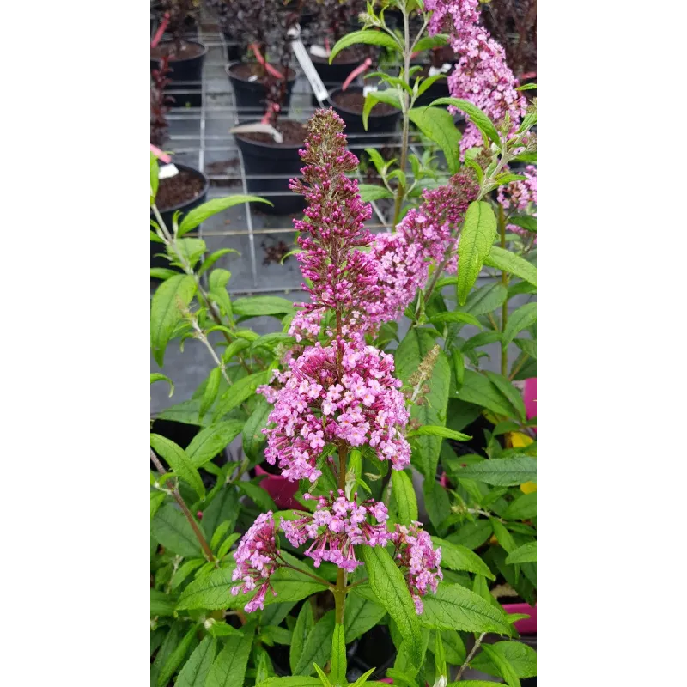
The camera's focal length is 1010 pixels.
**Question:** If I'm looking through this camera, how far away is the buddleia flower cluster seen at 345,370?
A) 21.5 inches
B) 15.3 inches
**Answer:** A

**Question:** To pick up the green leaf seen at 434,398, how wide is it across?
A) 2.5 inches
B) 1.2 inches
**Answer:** B

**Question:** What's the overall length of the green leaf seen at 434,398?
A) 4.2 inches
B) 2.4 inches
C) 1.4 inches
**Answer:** A

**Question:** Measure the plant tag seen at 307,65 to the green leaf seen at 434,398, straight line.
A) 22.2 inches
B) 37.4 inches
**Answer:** A

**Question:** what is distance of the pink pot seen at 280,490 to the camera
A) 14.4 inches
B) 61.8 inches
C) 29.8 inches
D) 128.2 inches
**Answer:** C

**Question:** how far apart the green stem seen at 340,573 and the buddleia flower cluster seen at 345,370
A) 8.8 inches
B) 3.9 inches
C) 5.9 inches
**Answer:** C

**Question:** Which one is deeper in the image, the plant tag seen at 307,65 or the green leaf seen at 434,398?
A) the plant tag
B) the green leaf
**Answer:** A

